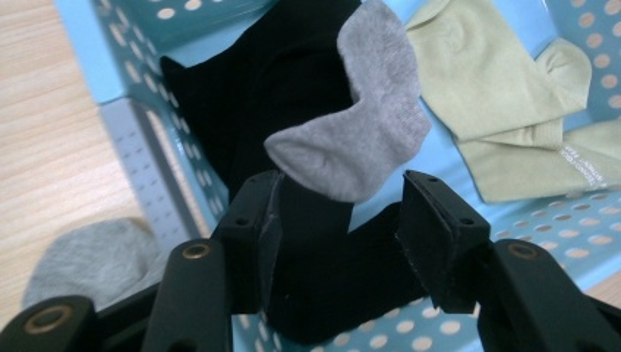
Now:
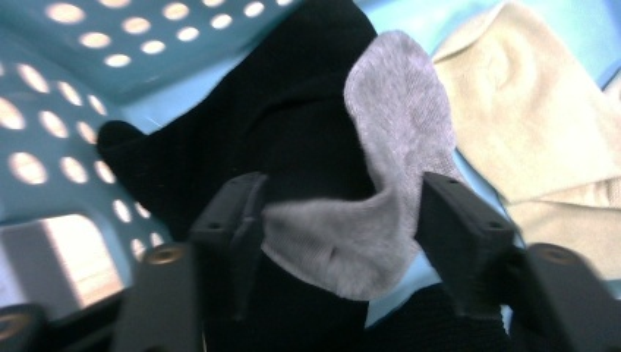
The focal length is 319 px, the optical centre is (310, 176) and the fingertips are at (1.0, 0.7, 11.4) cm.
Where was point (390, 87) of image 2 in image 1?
[371, 42]
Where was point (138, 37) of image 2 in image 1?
out of view
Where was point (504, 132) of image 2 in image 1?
[458, 87]
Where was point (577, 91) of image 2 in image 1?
[514, 58]
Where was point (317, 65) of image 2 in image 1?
[316, 26]
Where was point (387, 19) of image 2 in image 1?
out of view
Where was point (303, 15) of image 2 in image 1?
out of view
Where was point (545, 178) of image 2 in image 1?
[487, 122]
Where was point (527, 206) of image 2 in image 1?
[474, 144]
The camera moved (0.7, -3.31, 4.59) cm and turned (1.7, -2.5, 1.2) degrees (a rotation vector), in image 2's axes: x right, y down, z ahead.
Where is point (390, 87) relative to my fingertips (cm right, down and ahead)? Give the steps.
Match in image 1: (371, 42)
Lens distortion: small
Without the rotation = (371, 42) rotated by (-1.7, 2.5, -1.2) degrees = (382, 50)
Disparity in y = 50 − 87 = -37 px
Pixels from centre = 50 − 176 = -126 px
Depth = (focal length × move down − pixels from centre × move ahead) / disparity = (319 × (-3.31) − (-126) × 4.59) / (-37) = (-1055.89 − (-578.34)) / (-37) = -477.55 / (-37) = 12.9 cm
Right of the camera = (x − centre x) × depth / focal length = (390 − 310) × 12.9 / 319 = 3.2 cm
Down from the camera = (y − centre y) × depth / focal length = (87 − 176) × 12.9 / 319 = -3.6 cm
Offset = (right, down, depth) − fingertips = (3.2, -3.6, 12.9) − (1.0, 0.7, 11.4) = (2.2, -4.3, 1.5) cm
Would closing now pinch that exact spot? no
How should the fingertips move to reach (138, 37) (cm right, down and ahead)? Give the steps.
Match in image 1: out of view, so can't triangulate
Estimated depth ≈ 12.0 cm
Right of the camera = (x − centre x) × depth / focal length = (138 − 310) × 12.0 / 319 = -6.5 cm
Down from the camera = (y − centre y) × depth / focal length = (37 − 176) × 12.0 / 319 = -5.2 cm
Offset = (right, down, depth) − fingertips = (-6.5, -5.2, 12.0) − (1.0, 0.7, 11.4) = (-7.5, -5.9, 0.6) cm
Would closing now pinch that exact spot? no
